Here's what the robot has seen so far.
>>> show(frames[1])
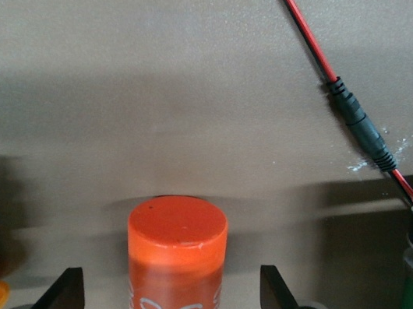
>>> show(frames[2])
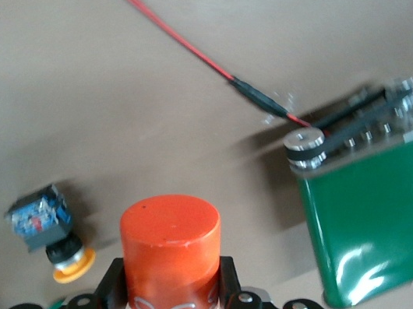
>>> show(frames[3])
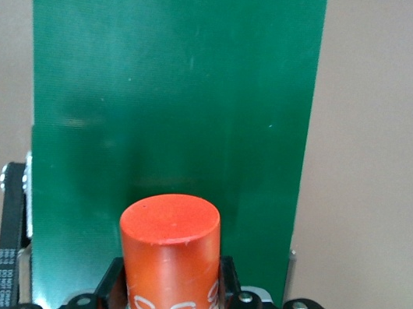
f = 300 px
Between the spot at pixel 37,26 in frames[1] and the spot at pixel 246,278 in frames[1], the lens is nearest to the spot at pixel 37,26 in frames[1].
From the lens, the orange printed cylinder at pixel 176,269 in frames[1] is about 121mm away.
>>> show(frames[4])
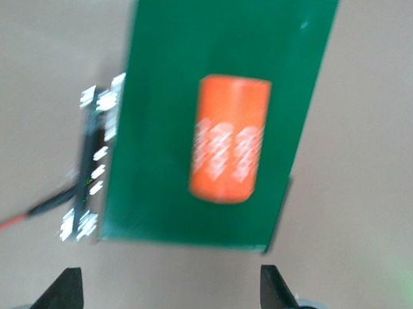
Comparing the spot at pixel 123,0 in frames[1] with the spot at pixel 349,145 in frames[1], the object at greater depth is the spot at pixel 349,145 in frames[1].
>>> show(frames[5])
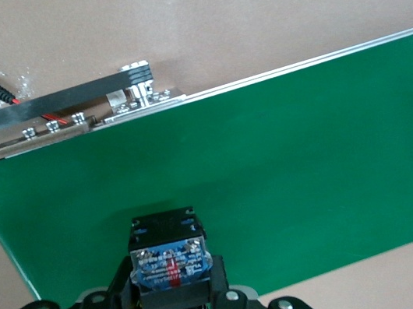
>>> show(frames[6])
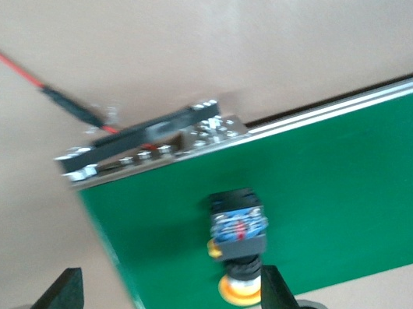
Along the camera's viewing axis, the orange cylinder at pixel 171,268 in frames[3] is 121mm out.
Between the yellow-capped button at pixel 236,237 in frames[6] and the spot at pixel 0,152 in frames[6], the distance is 225mm.
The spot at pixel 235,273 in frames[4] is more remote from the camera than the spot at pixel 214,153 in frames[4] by 150mm.
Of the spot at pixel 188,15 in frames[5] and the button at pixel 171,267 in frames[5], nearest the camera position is the button at pixel 171,267 in frames[5].
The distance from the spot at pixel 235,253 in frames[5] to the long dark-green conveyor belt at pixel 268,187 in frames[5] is 51mm.
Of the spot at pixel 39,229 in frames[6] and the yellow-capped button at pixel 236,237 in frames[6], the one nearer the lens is the yellow-capped button at pixel 236,237 in frames[6].
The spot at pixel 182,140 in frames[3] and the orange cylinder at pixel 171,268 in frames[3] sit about 68mm from each other.
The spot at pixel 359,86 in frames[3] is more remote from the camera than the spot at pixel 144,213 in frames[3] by 121mm.
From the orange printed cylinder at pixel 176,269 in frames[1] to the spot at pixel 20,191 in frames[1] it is 91mm.
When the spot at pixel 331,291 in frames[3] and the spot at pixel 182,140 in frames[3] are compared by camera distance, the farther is the spot at pixel 331,291 in frames[3].
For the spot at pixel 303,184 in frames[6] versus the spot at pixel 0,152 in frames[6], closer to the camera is the spot at pixel 303,184 in frames[6].
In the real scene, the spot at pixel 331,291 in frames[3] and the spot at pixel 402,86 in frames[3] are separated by 196mm, point to point.
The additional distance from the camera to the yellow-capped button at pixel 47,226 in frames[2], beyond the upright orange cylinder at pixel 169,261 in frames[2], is 115mm.
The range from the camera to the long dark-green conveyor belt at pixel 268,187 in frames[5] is 193mm.
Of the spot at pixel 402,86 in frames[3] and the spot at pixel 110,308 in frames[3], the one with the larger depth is the spot at pixel 402,86 in frames[3].
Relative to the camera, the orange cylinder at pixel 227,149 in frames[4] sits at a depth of 209mm.
